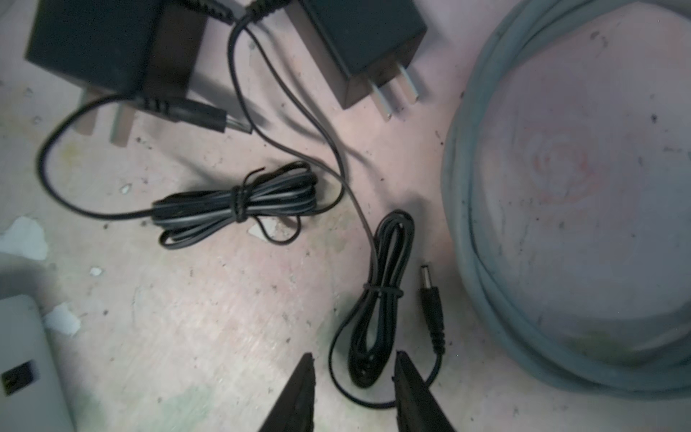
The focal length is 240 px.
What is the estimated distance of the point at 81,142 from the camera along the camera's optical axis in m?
0.102

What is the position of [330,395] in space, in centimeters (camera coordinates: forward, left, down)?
(11.4, 1.0, 7.4)

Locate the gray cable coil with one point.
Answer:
(458,224)

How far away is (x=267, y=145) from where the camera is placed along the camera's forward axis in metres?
0.107

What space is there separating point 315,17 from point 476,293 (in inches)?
4.48

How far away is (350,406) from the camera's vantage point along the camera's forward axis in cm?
11.5

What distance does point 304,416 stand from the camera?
0.074m

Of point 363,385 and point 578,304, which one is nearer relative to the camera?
point 363,385

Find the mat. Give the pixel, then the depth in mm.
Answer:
(187, 318), 108 mm

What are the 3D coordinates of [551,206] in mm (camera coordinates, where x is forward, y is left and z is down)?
(117, -97, -9)

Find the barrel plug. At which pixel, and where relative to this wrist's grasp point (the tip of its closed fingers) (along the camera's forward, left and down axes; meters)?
(430, 299), offset (0.015, -0.037, -0.020)

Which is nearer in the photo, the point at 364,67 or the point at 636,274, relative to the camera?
the point at 364,67

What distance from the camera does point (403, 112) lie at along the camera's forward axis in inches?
4.36

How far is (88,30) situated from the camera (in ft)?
0.260

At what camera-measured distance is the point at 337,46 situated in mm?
85

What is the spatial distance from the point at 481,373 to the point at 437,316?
0.040 m

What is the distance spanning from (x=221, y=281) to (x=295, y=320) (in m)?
0.037

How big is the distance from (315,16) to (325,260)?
0.285ft

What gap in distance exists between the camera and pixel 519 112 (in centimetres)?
11.4
